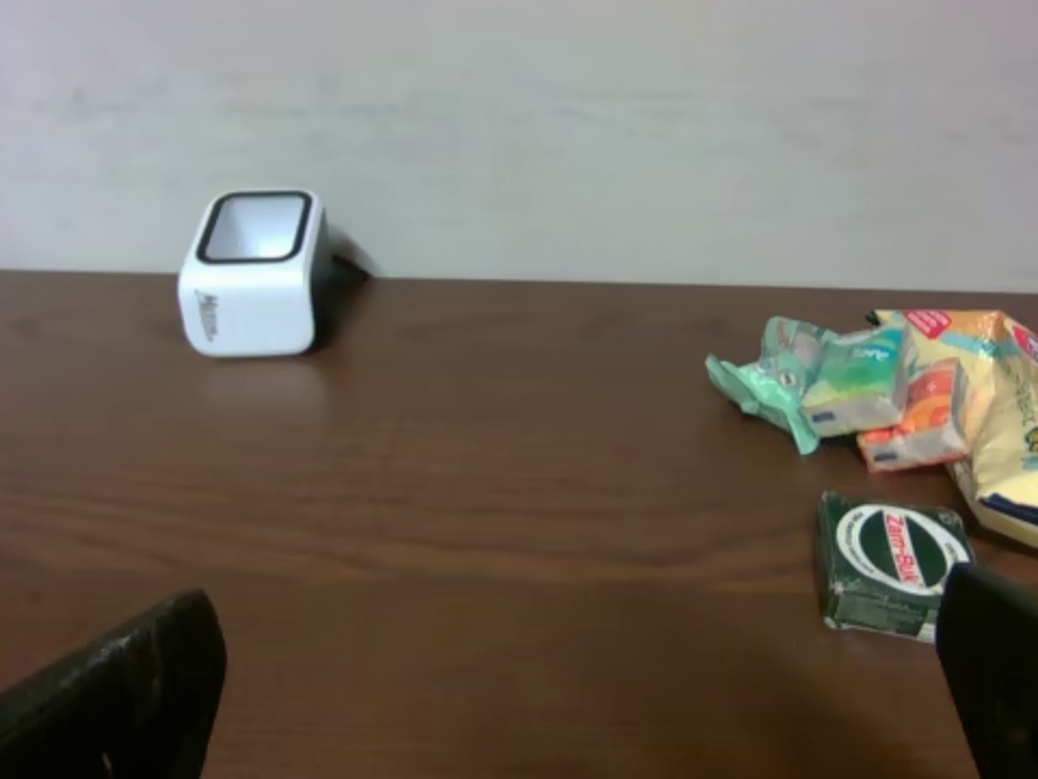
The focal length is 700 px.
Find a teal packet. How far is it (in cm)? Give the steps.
Pixel: (766, 386)
Edge pixels: (708, 373), (804, 387)
Size in pixels = √((804 − 708)² + (387 − 373)²) = 97 px
Physical size ≈ 5.9 cm
Depth = focal length × physical size / size in pixels = 700 × 5.9 / 97 = 42.6 cm
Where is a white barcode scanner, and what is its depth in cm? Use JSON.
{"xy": [256, 267], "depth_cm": 47.1}
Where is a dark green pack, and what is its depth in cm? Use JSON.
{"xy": [889, 548], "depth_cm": 31.3}
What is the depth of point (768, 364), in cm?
43.7
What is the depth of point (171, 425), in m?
0.426
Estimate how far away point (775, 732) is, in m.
0.262
